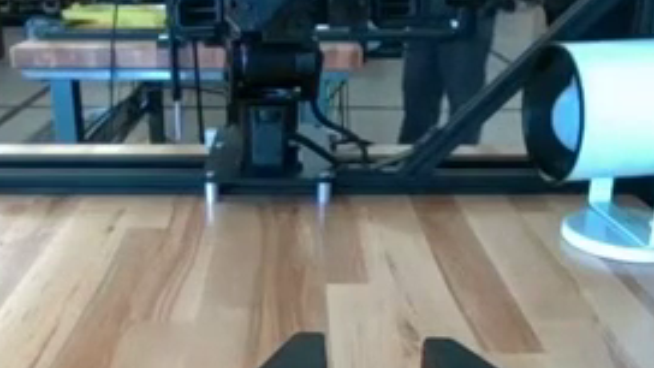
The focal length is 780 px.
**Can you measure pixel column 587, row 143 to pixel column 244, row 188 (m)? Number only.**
0.325

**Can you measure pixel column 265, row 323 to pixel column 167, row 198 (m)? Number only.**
0.272

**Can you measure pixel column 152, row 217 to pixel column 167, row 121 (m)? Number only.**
1.422

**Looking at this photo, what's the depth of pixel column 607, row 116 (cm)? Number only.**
58.8

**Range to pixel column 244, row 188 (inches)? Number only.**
29.9

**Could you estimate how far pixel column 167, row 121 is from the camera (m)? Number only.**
2.083

